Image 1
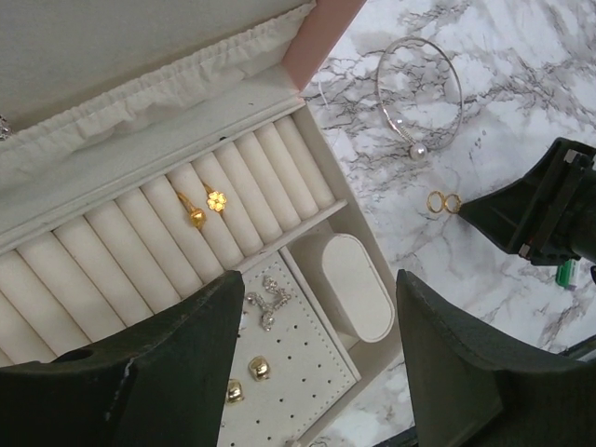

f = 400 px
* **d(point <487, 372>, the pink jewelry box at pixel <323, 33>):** 6.7 inches
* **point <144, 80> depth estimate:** 6.0 inches
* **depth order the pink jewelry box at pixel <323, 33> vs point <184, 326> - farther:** the pink jewelry box at pixel <323, 33>
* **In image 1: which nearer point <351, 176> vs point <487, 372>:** point <487, 372>
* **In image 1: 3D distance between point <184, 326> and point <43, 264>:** 4.6 inches
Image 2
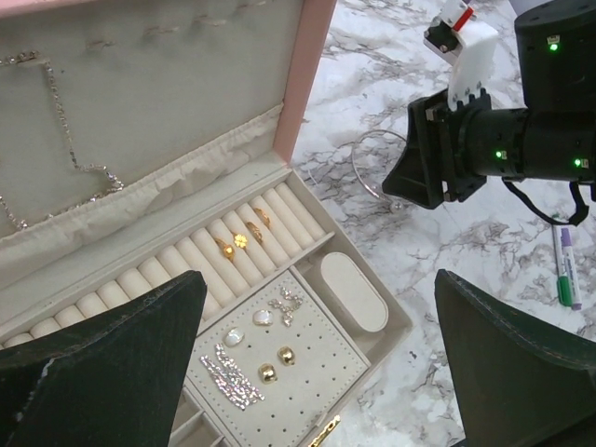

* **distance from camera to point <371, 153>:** 19.3 inches
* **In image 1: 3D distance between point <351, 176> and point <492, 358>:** 11.1 inches
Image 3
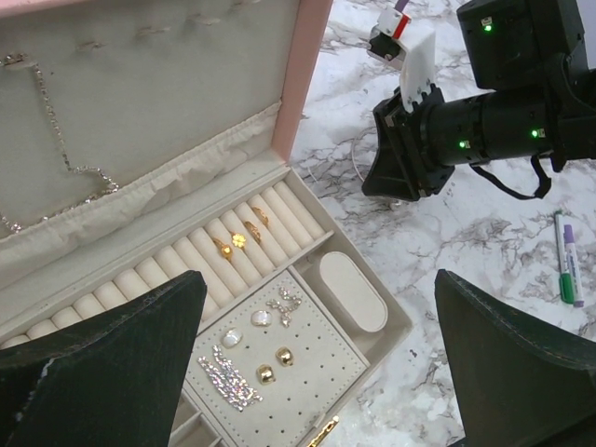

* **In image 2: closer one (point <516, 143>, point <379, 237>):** point <516, 143>
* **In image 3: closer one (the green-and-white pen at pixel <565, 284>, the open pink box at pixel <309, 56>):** the open pink box
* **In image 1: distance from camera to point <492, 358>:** 2.6 inches
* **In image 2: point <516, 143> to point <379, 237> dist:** 7.3 inches
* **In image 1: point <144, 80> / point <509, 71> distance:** 17.0 inches
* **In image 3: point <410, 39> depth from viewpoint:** 12.7 inches
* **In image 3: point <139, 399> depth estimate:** 4.0 inches
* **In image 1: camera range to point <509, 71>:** 17.3 inches
